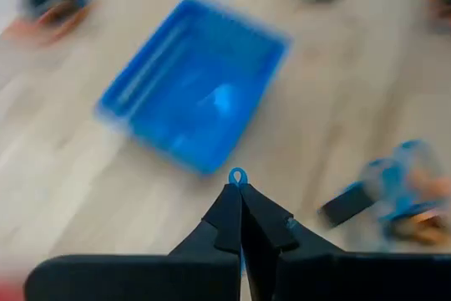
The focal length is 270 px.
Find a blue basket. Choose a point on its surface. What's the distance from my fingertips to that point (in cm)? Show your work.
Where the fingertips would meet: pixel (236, 200), depth ≈ 11.0 cm
Blue basket: pixel (187, 89), depth ≈ 29.6 cm
Ahead = object depth − fingertip depth = 29.6 − 11.0 = 18.6 cm
Right of the fingertips ≈ -3.6 cm
Down from the fingertips ≈ -8.9 cm
Total distance = √(ahead² + right² + down²) = √(18.6² + (-3.6)² + (-8.9)²) = 20.9 cm
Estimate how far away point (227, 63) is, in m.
0.309
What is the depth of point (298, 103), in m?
0.306
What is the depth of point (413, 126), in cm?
31.1
